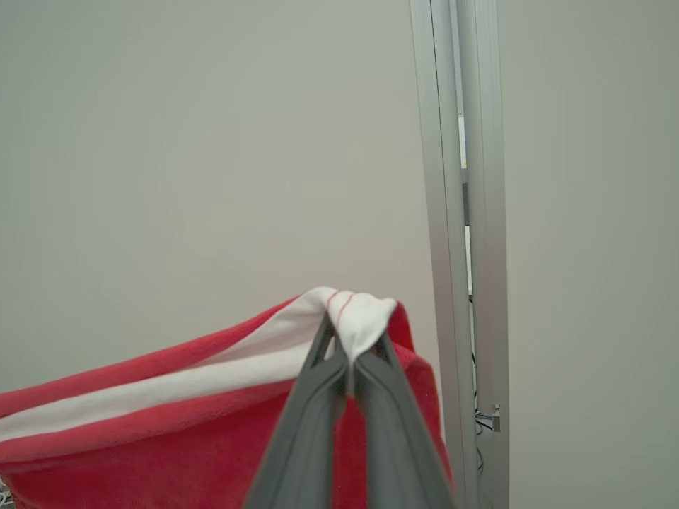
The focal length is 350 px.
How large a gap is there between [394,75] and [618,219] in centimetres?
25.9

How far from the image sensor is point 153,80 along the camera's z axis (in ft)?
1.49

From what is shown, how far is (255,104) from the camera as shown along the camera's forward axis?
17.01 inches

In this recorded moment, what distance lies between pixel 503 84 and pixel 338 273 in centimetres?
25.9

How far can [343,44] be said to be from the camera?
390 mm

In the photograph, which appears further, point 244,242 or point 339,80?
point 244,242

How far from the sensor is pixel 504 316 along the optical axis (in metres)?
0.36

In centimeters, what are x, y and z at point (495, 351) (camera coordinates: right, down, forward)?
(16.9, 10.5, 36.4)

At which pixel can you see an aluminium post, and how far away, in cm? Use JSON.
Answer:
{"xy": [460, 212], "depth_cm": 36.3}

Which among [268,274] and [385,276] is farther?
[268,274]

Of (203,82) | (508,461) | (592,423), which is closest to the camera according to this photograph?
(592,423)

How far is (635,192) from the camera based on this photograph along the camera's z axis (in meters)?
0.30

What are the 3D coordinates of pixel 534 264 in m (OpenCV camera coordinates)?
(0.196, 0.010, 0.343)

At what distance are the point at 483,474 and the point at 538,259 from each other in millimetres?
256

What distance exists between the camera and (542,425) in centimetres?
35.4

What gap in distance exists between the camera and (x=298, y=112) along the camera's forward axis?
0.42m

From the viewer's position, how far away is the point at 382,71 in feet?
1.24

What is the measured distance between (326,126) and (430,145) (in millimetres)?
120
